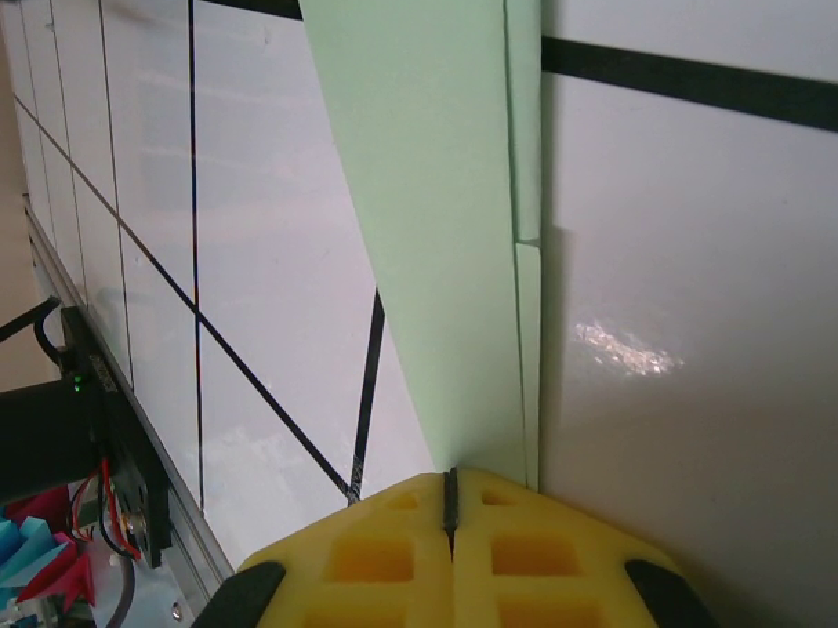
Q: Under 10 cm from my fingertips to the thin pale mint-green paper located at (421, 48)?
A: Yes.
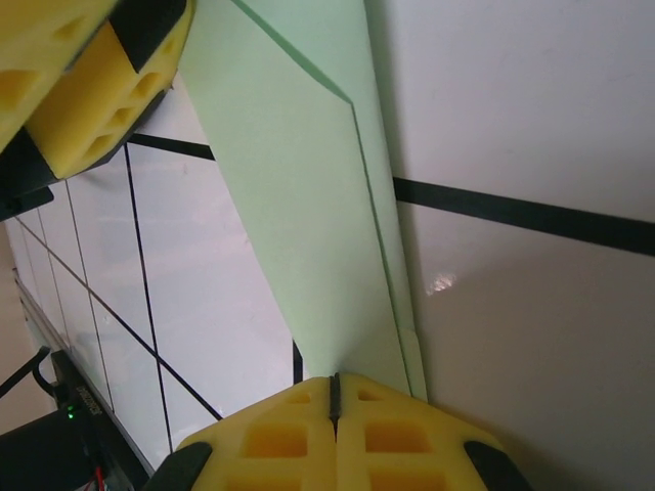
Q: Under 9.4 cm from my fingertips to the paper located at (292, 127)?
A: Yes.
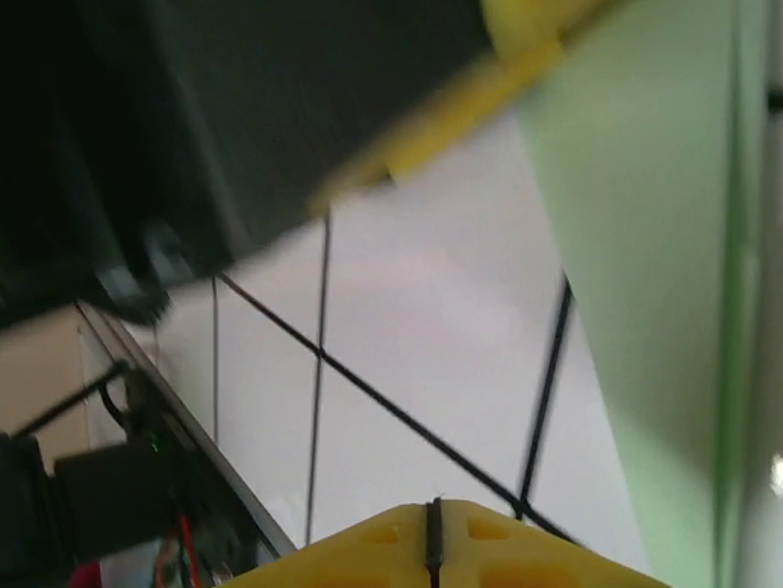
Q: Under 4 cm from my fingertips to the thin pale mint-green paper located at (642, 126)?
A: No.
